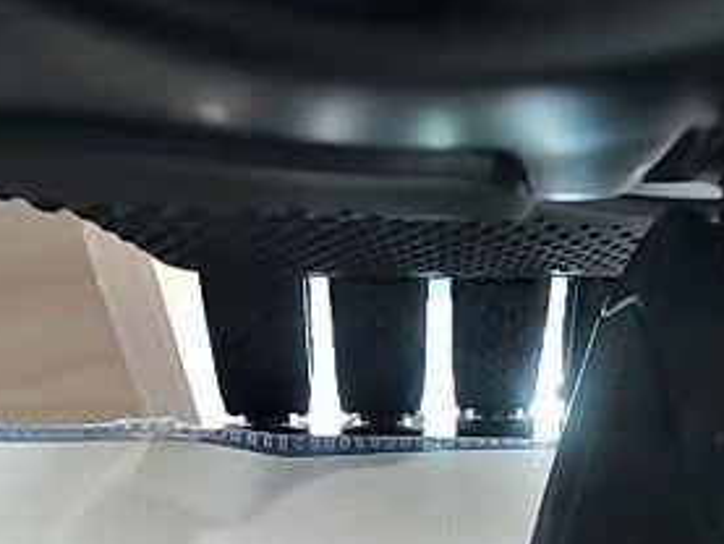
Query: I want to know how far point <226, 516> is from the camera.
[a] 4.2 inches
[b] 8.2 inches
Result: [a] 4.2 inches
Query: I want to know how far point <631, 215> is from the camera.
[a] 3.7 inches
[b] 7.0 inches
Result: [a] 3.7 inches
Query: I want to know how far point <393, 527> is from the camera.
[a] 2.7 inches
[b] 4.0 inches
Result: [b] 4.0 inches
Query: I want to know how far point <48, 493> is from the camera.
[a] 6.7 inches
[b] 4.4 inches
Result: [b] 4.4 inches
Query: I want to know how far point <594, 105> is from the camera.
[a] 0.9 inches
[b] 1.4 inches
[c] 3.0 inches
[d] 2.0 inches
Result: [d] 2.0 inches
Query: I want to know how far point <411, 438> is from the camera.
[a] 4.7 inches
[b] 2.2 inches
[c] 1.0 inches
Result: [a] 4.7 inches
